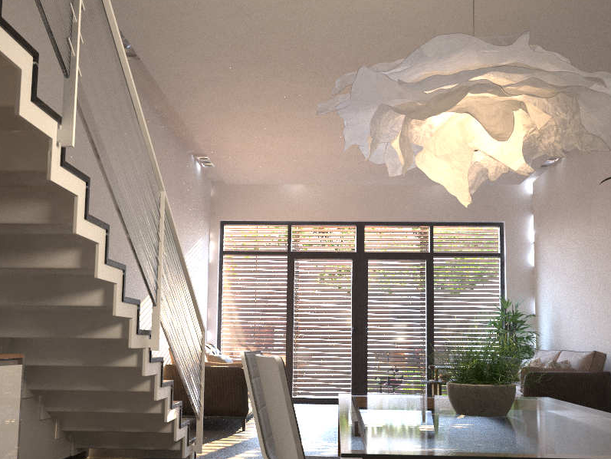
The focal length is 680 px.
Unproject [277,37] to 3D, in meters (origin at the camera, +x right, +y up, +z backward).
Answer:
(-0.23, 1.55, -5.64)

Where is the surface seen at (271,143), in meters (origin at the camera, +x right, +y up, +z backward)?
(-0.43, 1.06, -8.57)

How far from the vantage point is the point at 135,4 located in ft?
16.8

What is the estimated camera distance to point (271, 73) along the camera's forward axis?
6364 mm

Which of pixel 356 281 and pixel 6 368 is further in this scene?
pixel 356 281

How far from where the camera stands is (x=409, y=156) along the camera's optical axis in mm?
2351

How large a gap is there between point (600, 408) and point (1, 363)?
6165 mm

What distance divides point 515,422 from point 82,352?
288 cm

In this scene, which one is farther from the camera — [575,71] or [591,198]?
[591,198]

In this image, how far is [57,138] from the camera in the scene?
2807 millimetres

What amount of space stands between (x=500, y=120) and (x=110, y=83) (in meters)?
1.96

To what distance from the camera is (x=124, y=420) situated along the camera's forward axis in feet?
16.2

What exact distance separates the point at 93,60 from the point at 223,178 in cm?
729

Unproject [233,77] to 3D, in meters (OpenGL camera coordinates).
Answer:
(-0.68, 1.42, -6.48)

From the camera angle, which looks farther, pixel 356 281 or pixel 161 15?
pixel 356 281

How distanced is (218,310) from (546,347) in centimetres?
506

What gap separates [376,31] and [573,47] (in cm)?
168

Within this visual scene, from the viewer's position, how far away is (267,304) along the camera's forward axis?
35.8 ft

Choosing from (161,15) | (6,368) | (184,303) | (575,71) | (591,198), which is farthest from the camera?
(591,198)

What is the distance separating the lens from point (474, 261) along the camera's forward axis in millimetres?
10874

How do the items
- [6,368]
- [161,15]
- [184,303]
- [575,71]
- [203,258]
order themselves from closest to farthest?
[575,71] → [6,368] → [184,303] → [161,15] → [203,258]

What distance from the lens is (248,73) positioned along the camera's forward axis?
6370mm

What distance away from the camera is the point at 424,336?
35.1ft
